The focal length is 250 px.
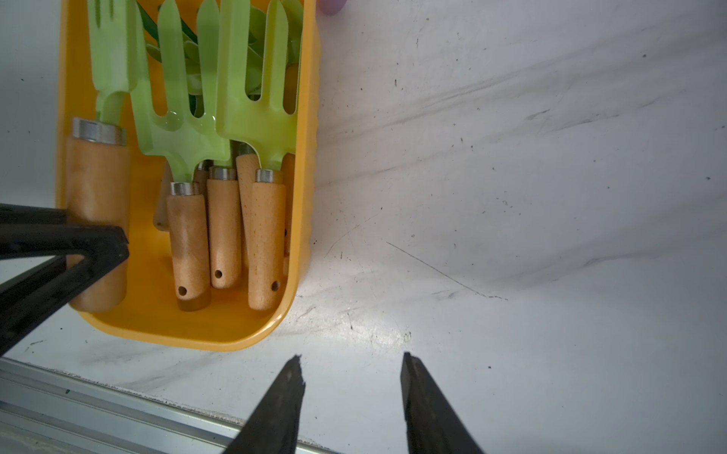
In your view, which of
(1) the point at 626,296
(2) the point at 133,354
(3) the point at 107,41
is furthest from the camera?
(2) the point at 133,354

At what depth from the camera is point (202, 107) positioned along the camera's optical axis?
175 mm

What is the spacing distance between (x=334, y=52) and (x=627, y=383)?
0.322 metres

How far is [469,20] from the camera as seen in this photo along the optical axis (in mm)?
191

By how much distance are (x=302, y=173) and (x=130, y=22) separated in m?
0.120

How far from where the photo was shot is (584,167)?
0.186m

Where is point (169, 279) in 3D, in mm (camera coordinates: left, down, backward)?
(154, 41, -211)

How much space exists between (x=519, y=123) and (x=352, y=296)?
17.7 cm

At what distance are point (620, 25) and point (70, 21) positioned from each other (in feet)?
1.209

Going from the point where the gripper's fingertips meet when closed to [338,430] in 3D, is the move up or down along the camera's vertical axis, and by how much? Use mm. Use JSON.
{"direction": "down", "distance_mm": 106}

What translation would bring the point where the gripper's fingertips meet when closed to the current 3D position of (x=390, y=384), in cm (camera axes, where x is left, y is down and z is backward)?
(-2.8, 6.7, -10.9)

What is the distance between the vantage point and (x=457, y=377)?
199 millimetres

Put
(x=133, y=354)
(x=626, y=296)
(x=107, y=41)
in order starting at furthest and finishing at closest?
(x=133, y=354) → (x=626, y=296) → (x=107, y=41)

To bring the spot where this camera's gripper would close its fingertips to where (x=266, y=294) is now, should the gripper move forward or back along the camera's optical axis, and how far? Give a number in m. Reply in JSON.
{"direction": "forward", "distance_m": 0.071}

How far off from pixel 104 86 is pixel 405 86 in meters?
0.188

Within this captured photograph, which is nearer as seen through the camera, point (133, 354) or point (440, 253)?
point (440, 253)

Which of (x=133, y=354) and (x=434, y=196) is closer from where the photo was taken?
(x=434, y=196)

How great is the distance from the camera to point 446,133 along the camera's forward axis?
0.195 meters

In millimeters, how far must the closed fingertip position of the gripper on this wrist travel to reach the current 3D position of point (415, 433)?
26

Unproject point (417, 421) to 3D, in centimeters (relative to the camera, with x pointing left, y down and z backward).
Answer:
(-1.9, 5.6, -7.8)

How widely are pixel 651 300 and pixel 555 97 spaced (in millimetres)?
153

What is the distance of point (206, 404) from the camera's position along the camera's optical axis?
223mm

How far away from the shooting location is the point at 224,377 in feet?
0.724

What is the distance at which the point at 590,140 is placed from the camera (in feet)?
0.606

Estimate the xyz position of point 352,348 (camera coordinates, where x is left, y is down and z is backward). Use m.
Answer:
(0.002, 0.092, -0.207)

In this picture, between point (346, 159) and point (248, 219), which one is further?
point (346, 159)

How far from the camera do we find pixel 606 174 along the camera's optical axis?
184 millimetres
